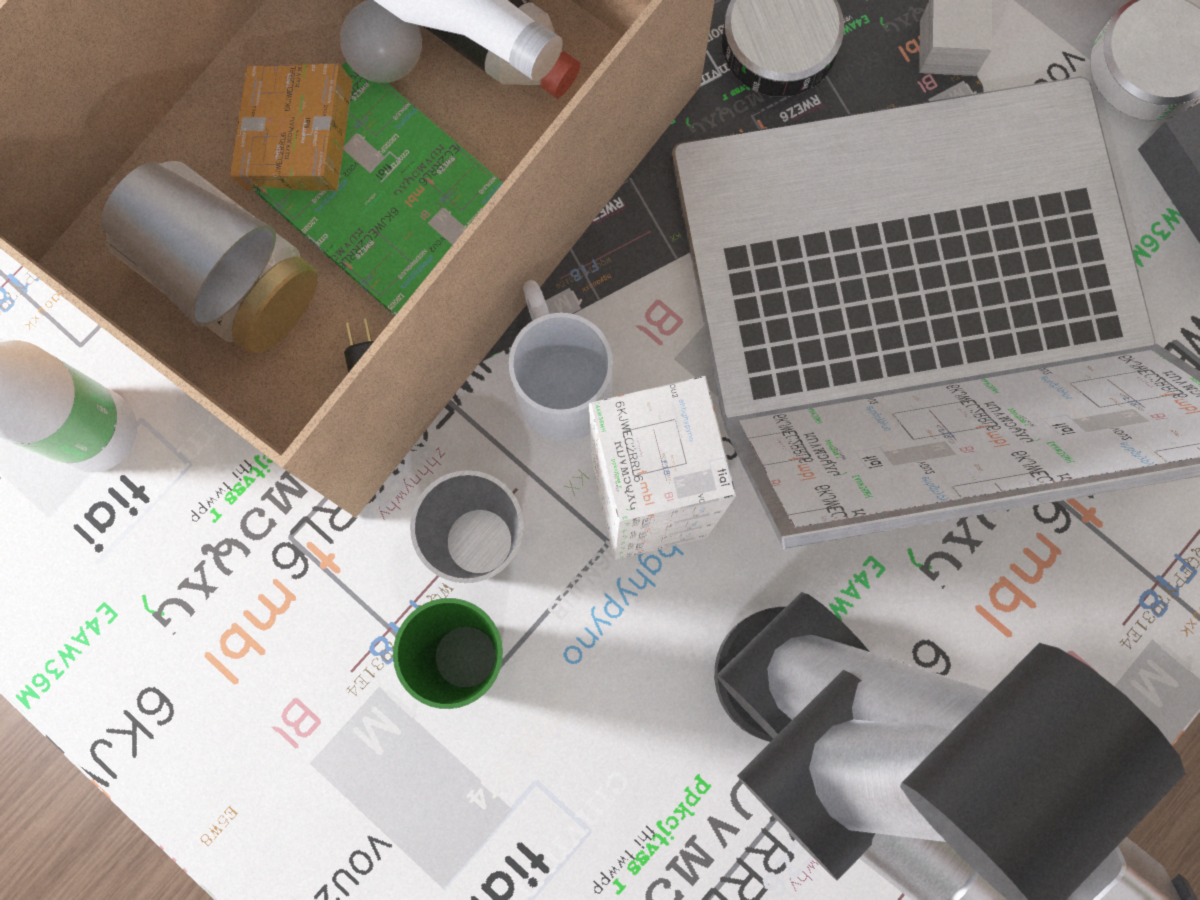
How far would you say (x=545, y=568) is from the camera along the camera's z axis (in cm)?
93.9

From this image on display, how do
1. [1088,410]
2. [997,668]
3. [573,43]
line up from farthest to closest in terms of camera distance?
1. [573,43]
2. [997,668]
3. [1088,410]

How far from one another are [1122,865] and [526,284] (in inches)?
19.56

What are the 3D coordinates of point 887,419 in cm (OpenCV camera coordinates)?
(19.0, -2.0, 89.7)

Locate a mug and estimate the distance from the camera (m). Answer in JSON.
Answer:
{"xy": [559, 369], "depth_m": 0.959}

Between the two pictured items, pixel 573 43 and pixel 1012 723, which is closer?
pixel 1012 723

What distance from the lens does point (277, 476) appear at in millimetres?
950

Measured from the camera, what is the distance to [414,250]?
37.70 inches

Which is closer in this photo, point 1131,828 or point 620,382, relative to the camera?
point 1131,828

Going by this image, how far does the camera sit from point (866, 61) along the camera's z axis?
1000 millimetres

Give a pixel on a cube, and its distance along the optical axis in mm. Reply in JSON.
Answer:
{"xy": [955, 36], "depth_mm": 958}

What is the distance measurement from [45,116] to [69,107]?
2.1cm

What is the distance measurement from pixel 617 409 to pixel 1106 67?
1.611ft

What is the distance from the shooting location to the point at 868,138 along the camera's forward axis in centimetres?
97.7

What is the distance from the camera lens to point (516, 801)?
0.912 meters

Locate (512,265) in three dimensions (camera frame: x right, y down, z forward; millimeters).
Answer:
(-56, -117, 865)

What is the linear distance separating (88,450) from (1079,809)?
67.3cm

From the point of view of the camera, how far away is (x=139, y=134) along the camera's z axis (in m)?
0.977

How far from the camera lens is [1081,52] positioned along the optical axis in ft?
3.292
